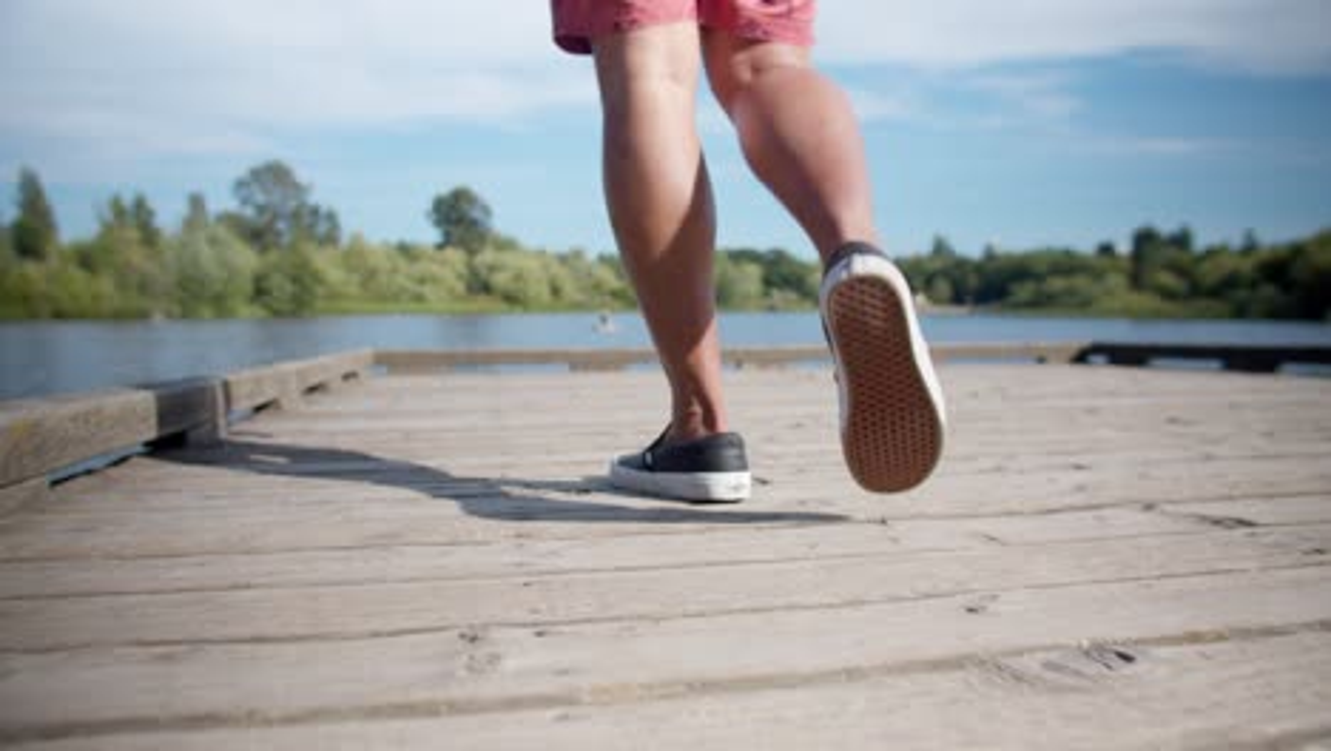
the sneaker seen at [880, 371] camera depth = 1.22 m.
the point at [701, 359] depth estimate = 1.45 m.
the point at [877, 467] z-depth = 1.25 m.
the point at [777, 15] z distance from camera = 1.49 m.
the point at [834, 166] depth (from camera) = 1.36 m.
